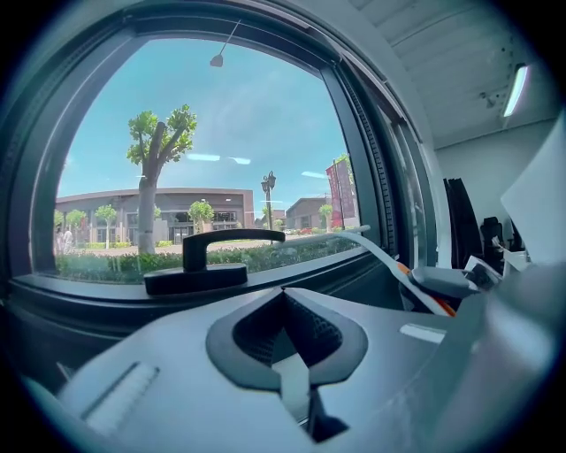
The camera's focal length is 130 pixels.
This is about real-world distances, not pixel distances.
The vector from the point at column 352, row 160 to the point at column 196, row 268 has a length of 42 centimeters.
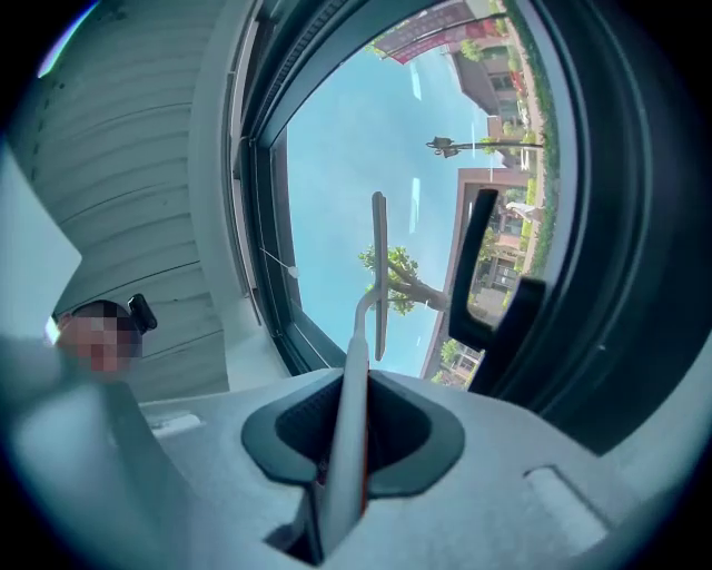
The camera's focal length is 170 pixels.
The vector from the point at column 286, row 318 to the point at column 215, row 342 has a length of 133 centimeters.
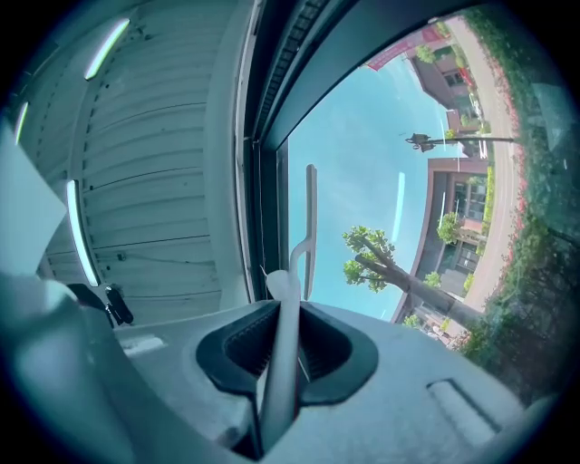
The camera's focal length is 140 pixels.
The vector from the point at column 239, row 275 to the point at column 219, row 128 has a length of 126 centimeters.
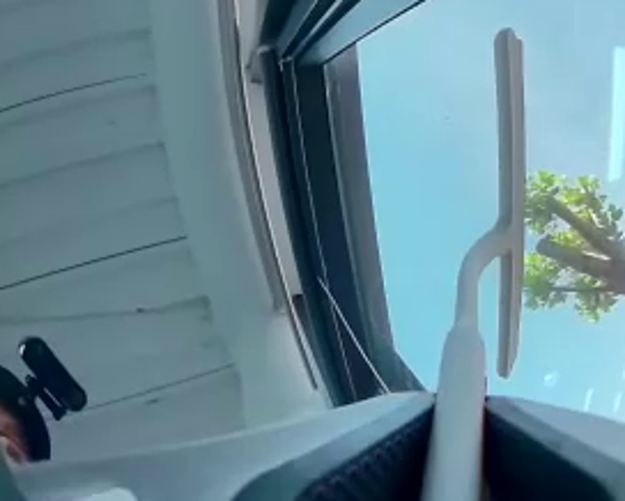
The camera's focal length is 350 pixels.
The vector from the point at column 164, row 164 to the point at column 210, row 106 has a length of 41 centimeters.
